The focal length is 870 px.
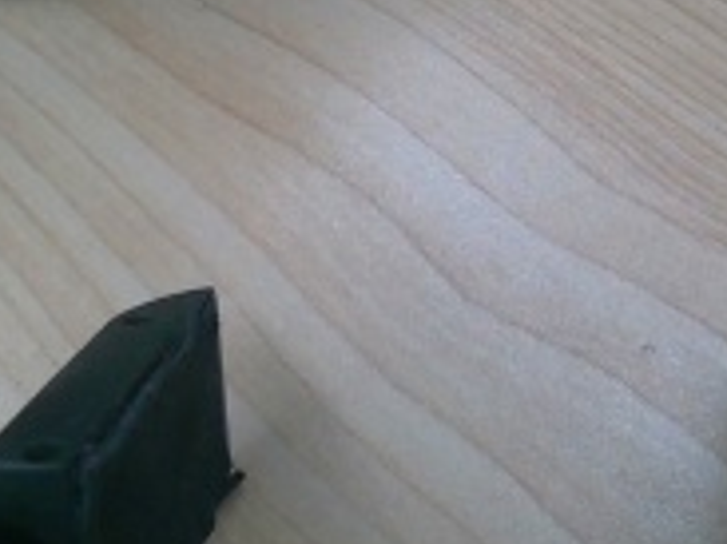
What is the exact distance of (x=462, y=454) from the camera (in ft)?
0.34

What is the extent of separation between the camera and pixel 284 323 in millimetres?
114

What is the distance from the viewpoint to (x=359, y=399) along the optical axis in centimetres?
10.8

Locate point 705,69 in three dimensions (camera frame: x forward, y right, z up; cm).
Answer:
(13.2, 5.4, 3.2)

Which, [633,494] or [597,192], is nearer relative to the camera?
[633,494]

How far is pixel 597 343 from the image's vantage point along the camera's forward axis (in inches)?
4.30

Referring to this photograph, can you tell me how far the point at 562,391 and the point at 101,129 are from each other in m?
0.08

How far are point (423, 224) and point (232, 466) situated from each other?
0.04 metres

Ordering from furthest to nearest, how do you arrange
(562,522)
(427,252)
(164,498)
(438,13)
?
1. (438,13)
2. (427,252)
3. (562,522)
4. (164,498)

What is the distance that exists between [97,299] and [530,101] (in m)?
0.07

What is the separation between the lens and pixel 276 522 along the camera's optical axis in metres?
0.10

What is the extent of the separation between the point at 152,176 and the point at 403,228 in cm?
3.8

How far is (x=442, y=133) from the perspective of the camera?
0.422 ft

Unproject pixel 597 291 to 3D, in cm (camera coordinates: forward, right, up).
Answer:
(11.3, 3.1, -0.3)

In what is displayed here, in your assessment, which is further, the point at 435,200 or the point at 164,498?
the point at 435,200

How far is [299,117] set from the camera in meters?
0.13

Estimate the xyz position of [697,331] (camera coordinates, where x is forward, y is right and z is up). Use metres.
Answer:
(0.109, 0.044, -0.008)

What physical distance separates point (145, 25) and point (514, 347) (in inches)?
3.22

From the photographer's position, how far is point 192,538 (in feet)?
0.26

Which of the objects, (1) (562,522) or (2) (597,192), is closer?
(1) (562,522)

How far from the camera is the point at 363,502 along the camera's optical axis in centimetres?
10.1

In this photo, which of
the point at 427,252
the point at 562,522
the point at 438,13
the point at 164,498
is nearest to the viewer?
the point at 164,498
